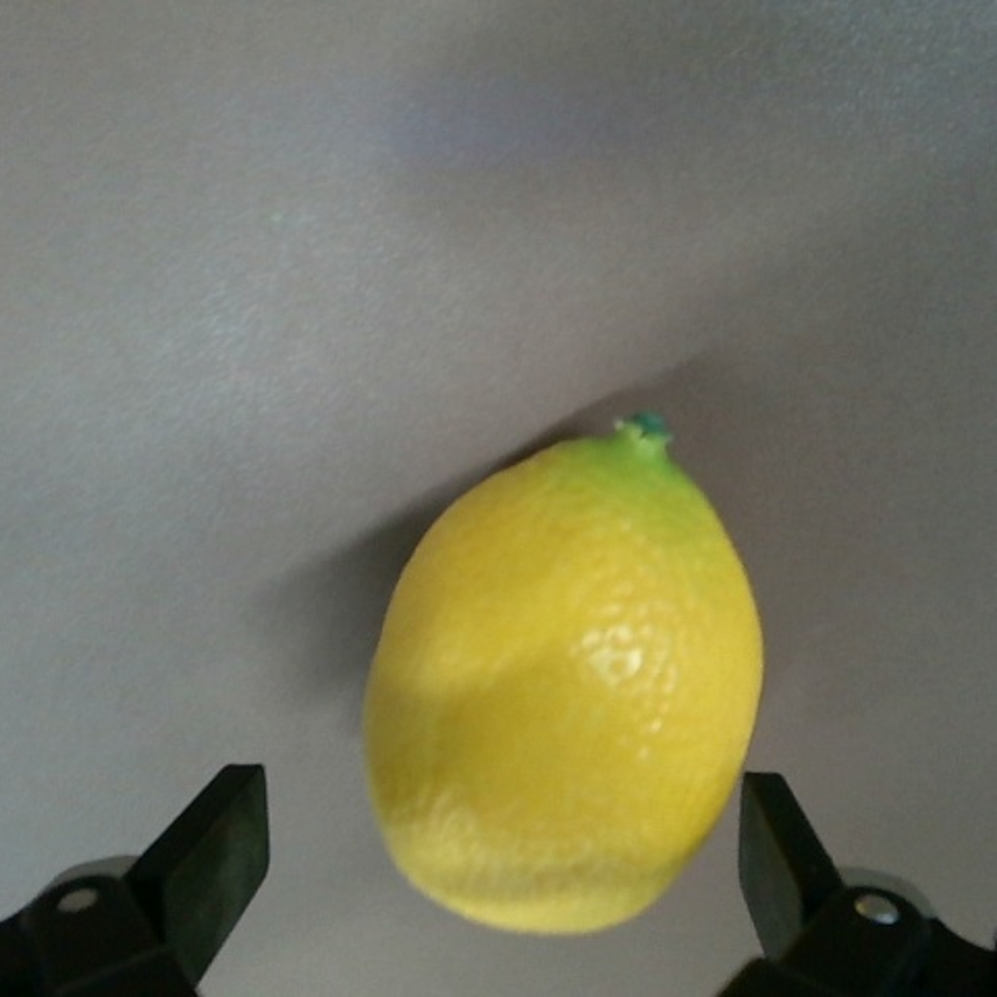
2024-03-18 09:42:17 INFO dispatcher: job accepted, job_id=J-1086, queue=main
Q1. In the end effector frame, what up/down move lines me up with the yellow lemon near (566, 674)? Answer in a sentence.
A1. To line the gripper up with the yellow lemon near (566, 674) in its own frame, it must move 0.040 metres up.

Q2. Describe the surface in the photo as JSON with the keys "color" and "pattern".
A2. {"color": "gray", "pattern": "plain"}

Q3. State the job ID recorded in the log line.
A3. J-1086

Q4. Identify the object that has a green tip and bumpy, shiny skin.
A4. a lemon, possibly artificial

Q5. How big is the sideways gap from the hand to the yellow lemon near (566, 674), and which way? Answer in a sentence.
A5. Centering the tool tip on the yellow lemon near (566, 674) calls for a sideways translation of 0.012 metres right.

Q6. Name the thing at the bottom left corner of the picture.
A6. It is a black finger of the gripper.

